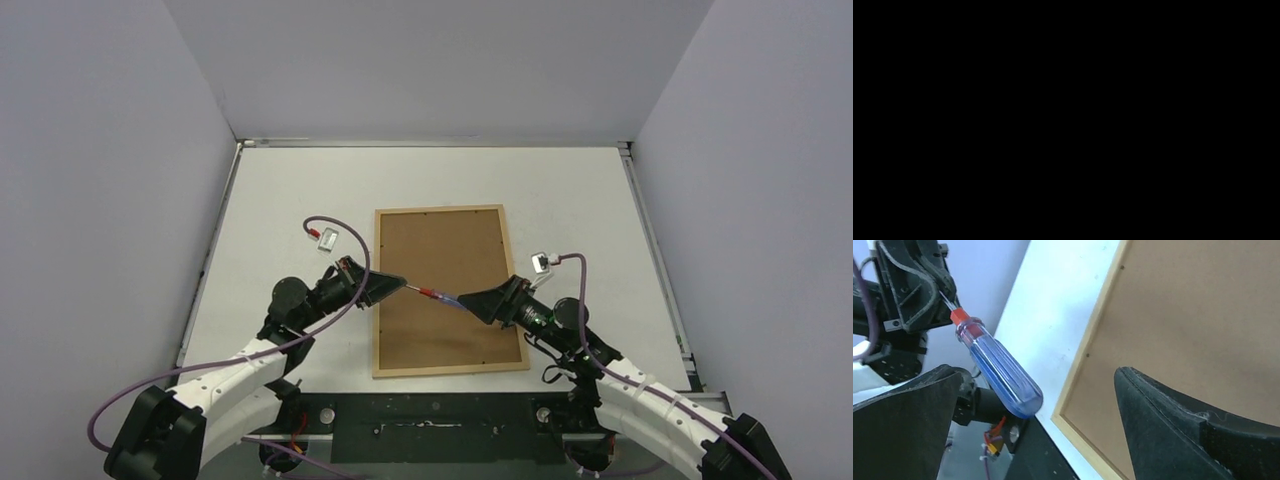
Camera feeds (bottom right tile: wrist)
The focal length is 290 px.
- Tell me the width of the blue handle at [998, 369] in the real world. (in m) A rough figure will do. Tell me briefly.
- Looks like 0.02m.
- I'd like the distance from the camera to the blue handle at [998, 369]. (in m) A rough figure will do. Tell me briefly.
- Maybe 0.16m.
